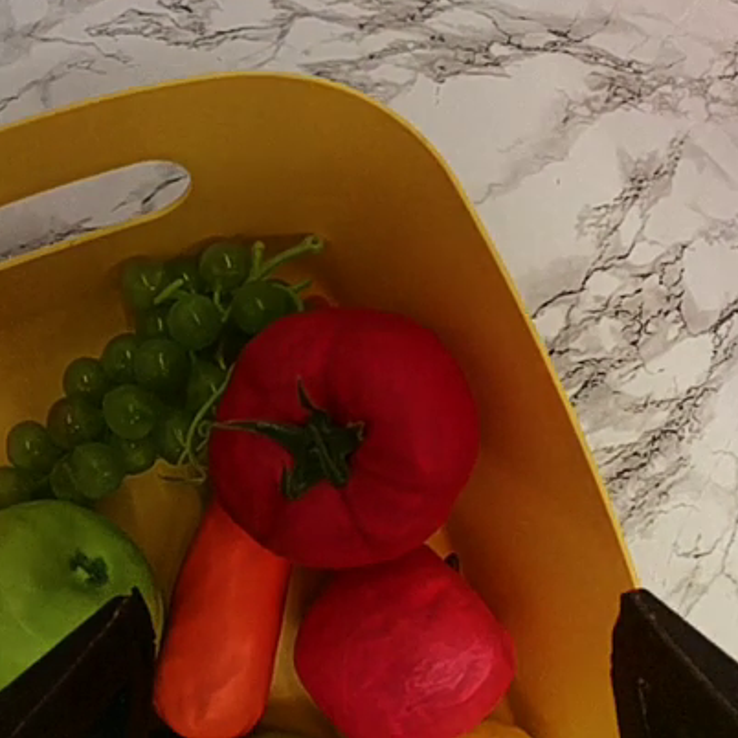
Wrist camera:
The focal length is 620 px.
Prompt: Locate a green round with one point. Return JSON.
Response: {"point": [35, 593]}

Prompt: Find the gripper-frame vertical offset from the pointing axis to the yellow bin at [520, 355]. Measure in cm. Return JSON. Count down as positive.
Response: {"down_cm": -0.9}

